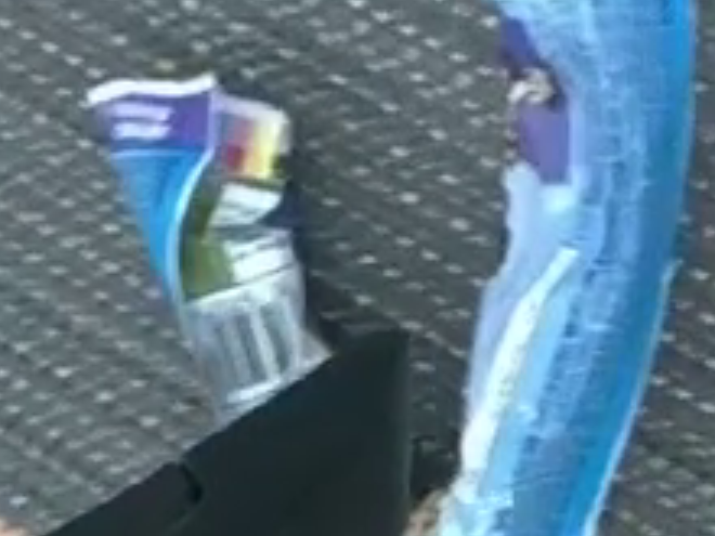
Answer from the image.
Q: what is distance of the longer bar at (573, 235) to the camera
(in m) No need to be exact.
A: Depth: 0.15 meters.
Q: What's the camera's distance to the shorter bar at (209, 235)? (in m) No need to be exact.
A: I'd say 0.18 meters.
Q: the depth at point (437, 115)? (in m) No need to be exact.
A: Depth: 0.19 meters.
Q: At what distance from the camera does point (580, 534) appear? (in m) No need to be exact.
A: The depth is 0.17 meters.
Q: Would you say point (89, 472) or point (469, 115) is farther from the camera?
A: Looks like point (89, 472).
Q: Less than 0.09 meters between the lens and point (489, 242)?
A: No.
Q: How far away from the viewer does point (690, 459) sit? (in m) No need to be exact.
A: 0.19 meters.
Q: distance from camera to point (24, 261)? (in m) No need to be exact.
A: I'd say 0.23 meters.
